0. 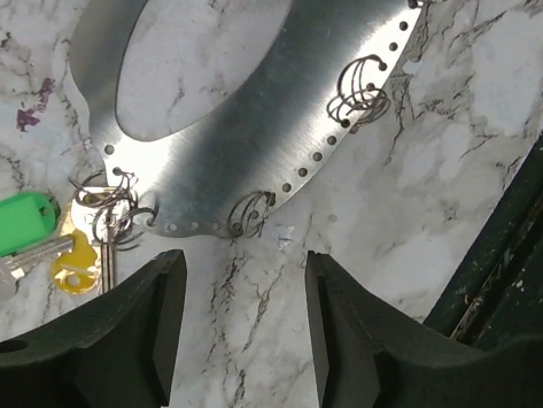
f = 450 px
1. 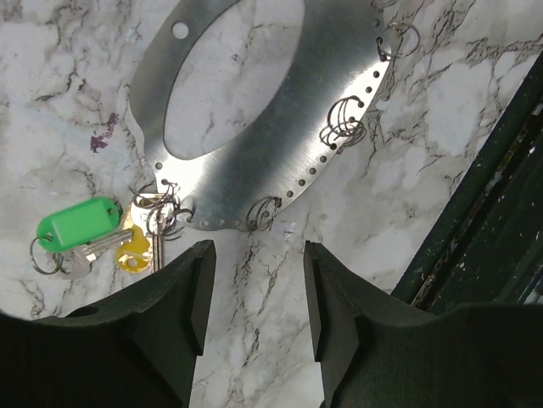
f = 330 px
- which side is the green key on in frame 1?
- left
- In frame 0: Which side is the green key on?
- left
